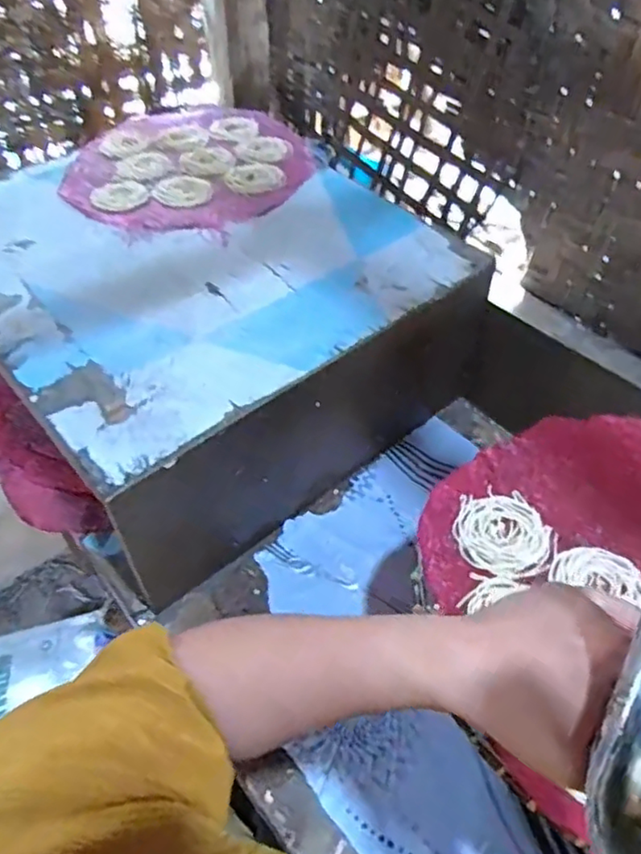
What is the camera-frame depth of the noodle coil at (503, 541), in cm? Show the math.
Edge pixels: (452, 535), (554, 535)
Real span across the line of sight ≈ 8.7 cm
Span in pixels = 554 - 452 = 102 px
Focal length ≈ 610 px
Distance = focal length * real span / span in pixels = 610 * 8.7 / 102 = 52.0 cm
